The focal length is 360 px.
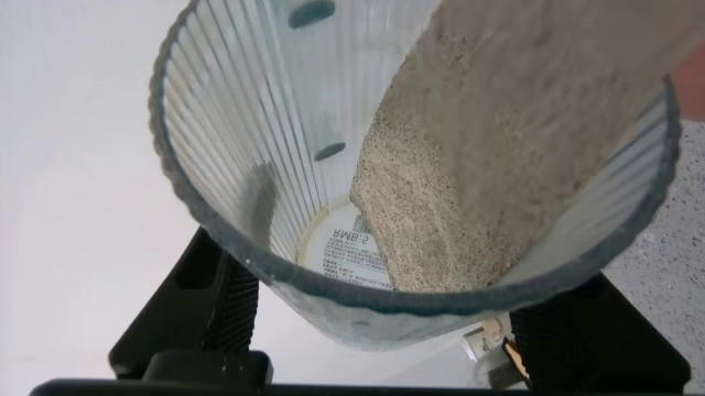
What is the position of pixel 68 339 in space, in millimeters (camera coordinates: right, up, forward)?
(-396, -205, 504)

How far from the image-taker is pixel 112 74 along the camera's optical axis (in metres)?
0.35

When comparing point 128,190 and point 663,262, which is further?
point 128,190

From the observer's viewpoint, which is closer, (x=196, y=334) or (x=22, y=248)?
(x=196, y=334)

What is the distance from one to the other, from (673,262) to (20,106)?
588 millimetres

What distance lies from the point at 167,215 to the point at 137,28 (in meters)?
0.21

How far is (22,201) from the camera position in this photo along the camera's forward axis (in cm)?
40.1

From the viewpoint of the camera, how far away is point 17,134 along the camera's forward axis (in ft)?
1.21

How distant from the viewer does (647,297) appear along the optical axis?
29.8cm

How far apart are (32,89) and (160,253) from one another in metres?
0.22

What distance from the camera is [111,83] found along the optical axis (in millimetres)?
356

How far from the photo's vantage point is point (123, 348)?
0.07m

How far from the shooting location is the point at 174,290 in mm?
76

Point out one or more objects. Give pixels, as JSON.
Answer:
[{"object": "cup", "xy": [237, 121]}]

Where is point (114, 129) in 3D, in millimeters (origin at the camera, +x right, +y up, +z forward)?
(-247, 72, 377)

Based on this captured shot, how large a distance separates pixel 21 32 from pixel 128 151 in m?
0.14

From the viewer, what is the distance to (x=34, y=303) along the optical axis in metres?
0.47

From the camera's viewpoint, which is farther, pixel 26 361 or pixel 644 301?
pixel 26 361
